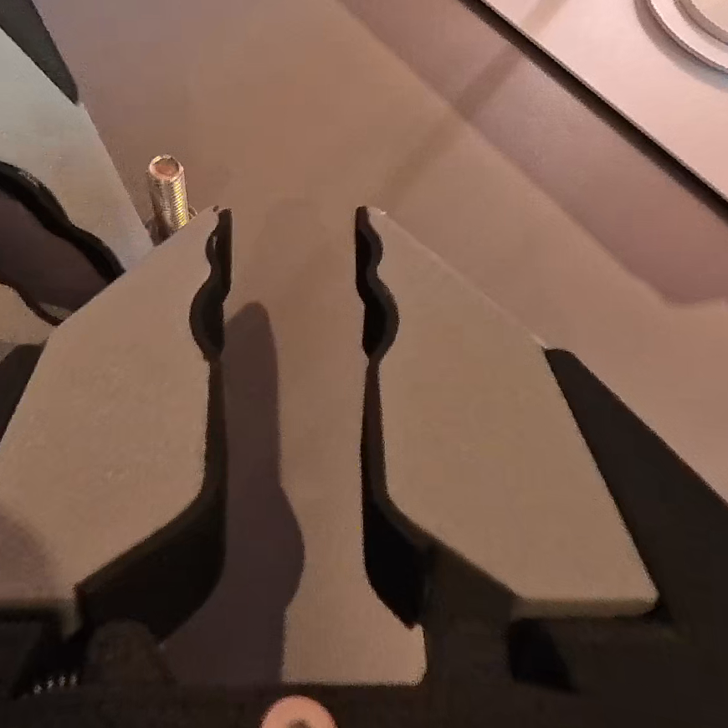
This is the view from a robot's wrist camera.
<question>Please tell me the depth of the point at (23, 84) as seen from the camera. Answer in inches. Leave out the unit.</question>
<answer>5</answer>
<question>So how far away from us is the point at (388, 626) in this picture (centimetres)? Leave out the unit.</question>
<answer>18</answer>
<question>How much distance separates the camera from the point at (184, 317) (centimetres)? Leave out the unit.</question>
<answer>10</answer>
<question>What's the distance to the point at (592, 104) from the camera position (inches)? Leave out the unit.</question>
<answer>10</answer>
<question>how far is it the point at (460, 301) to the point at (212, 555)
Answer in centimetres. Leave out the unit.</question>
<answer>5</answer>
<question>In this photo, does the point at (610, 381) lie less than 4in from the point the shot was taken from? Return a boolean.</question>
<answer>false</answer>
